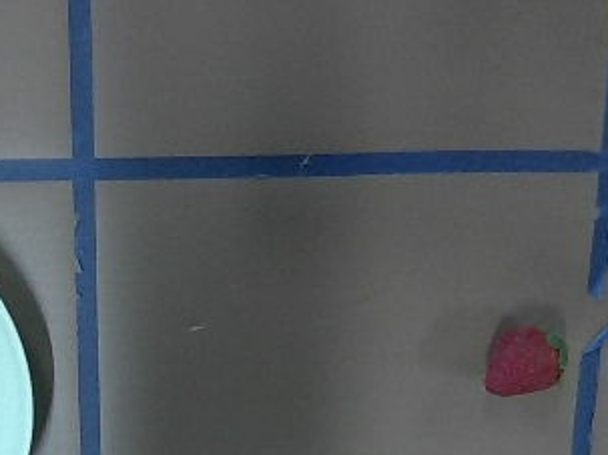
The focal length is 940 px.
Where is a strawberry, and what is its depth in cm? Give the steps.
Pixel: (530, 355)
Edge pixels: (488, 361), (566, 361)
Span in the image = 566 − 488 = 78 px
Physical span ≈ 3.4 cm
Distance = focal length × physical span / span in the image = 940 × 3.4 / 78 = 41.0 cm
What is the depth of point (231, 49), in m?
0.414
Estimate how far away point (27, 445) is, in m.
0.433
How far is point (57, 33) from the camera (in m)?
0.410
